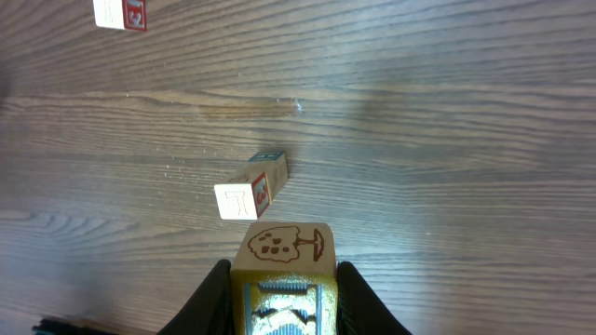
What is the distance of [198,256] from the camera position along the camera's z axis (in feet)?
1.234

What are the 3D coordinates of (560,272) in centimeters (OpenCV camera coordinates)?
(24.0, 9.6, 27.1)

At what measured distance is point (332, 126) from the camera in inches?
11.10

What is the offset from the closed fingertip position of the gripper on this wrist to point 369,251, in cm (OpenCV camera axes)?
(7.7, 5.4, 21.9)

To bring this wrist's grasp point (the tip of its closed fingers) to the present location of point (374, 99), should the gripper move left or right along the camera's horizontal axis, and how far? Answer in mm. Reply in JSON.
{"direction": "right", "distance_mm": 70}

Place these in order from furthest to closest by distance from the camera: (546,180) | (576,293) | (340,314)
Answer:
(576,293), (546,180), (340,314)

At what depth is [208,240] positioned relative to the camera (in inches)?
14.33

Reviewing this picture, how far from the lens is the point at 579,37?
8.51 inches

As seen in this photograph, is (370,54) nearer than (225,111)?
Yes

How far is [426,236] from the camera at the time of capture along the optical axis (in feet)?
0.962

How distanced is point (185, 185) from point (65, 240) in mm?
238

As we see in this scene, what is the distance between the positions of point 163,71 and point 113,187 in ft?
0.555

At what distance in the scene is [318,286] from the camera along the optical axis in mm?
84

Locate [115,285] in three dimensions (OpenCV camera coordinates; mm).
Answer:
(-261, 173, 435)

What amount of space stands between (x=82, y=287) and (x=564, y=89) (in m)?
0.625

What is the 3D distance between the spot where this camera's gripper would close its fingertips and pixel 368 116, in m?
0.204

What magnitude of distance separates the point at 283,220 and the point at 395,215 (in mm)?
116

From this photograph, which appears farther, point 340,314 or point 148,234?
point 148,234

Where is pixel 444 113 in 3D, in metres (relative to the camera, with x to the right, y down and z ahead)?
(0.126, -0.045, 0.254)

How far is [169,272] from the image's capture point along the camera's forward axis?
0.398m

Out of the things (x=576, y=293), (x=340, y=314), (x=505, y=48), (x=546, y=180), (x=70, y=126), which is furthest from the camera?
(x=70, y=126)

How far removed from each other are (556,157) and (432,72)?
0.401 ft

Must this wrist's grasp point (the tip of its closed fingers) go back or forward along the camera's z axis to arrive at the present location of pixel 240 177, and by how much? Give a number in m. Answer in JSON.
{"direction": "forward", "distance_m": 0.141}

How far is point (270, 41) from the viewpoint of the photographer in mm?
271

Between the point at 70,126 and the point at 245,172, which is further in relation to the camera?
the point at 70,126

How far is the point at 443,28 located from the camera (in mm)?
235

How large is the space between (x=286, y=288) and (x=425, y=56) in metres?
0.229
